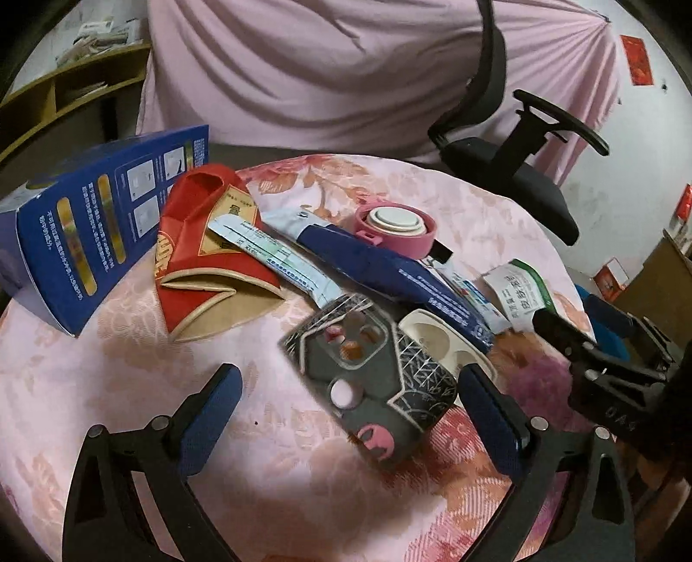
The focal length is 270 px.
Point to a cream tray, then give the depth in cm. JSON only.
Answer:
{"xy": [437, 342], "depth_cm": 12.0}

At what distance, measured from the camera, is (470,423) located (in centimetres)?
10.8

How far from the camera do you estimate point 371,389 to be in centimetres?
10.6

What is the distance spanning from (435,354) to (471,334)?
0.080 feet

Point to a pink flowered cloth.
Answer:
(108, 389)

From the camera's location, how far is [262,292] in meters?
0.13

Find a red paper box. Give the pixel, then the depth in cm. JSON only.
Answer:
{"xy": [203, 255], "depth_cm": 11.9}

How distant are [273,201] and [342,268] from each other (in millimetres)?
92

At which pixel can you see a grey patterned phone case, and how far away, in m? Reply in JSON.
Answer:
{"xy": [372, 389], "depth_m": 0.106}

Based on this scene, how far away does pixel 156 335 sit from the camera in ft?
0.35

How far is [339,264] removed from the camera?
0.15 meters

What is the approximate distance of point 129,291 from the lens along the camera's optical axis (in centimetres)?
11.5

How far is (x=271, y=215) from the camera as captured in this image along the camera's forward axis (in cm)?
16.9

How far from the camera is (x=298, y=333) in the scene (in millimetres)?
123

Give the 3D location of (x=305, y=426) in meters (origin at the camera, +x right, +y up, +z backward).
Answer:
(-0.017, -0.055, -0.098)

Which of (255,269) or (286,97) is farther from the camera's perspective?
(286,97)

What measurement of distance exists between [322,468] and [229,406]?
0.146 feet

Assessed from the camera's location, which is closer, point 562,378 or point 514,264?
point 562,378

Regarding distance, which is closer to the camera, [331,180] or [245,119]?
[331,180]

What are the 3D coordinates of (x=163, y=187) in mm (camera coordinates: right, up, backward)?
(-130, 74, -145)

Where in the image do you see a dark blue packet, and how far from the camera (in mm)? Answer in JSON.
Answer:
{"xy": [389, 268], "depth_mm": 139}

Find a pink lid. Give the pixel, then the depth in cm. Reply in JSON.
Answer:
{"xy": [396, 227], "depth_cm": 16.7}
